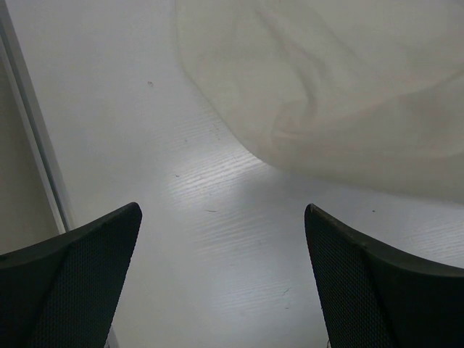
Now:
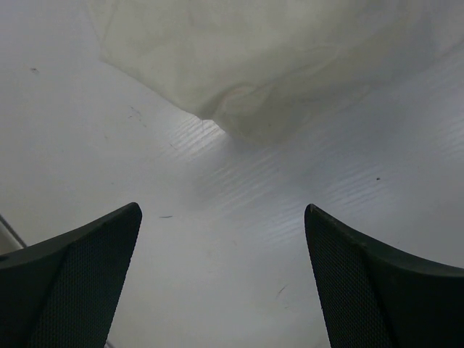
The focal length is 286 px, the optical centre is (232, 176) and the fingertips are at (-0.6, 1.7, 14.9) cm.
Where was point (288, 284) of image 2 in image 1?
[294, 286]
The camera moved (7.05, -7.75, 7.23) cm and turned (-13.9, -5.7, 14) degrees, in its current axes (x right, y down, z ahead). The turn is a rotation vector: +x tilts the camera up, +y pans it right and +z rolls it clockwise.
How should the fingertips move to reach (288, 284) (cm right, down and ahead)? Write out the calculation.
Same point in image 1: (294, 286)
Lens distortion: small
Corrected for the turn = (294, 286) rotated by (13.9, 5.7, -14) degrees = (336, 194)
Shift in y = 194 - 284 = -90 px
Pixels from centre = 194 - 176 = 18 px
Depth = (focal length × move down - pixels from centre × move ahead) / shift = (286 × (-7.75) - 18 × 7.23) / (-90) = (-2216.5 - 130.14) / (-90) = -2346.64 / (-90) = 26.1 cm
Right of the camera = (x - centre x) × depth / focal length = (288 - 232) × 26.1 / 286 = 5.1 cm
Down from the camera = (y - centre y) × depth / focal length = (284 - 176) × 26.1 / 286 = 9.9 cm
Offset = (right, down, depth) - fingertips = (5.1, 9.9, 26.1) - (-0.6, 1.7, 14.9) = (5.7, 8.2, 11.2) cm
Is that point where the fingertips would close? no
